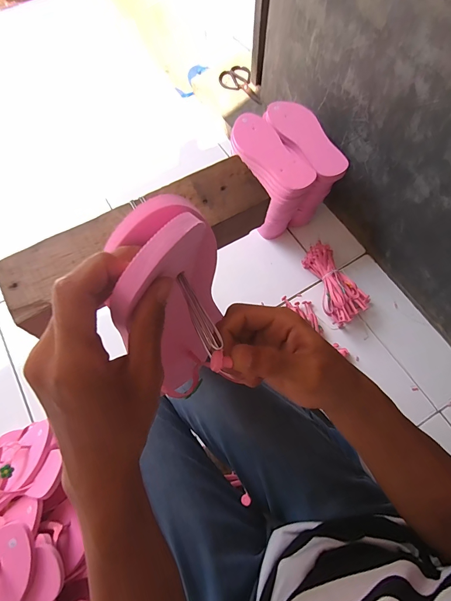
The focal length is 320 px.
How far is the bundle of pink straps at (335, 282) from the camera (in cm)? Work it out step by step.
Edge pixels: (307, 252), (357, 315)
Real span ≈ 20.6 cm
Span in pixels = √((357 - 307)² + (315 - 252)²) = 80 px
Distance from the camera = focal length × real span / span in pixels = 320 × 20.6 / 80 = 82.4 cm
